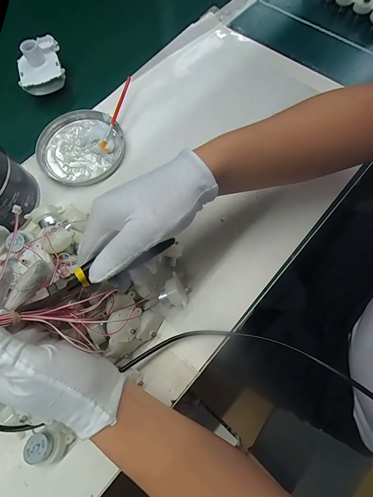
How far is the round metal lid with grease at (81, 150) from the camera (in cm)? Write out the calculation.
Edges: (34, 149), (125, 149)
True size ≈ 13.6 cm
Size in pixels = 125 - 34 = 91 px
Focal length ≈ 250 px
Depth = focal length · true size / size in pixels = 250 · 13.6 / 91 = 37.4 cm
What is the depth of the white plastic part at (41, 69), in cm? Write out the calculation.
Edges: (41, 36), (41, 95)
True size ≈ 9.5 cm
Size in pixels = 95 - 36 = 59 px
Depth = focal length · true size / size in pixels = 250 · 9.5 / 59 = 40.3 cm
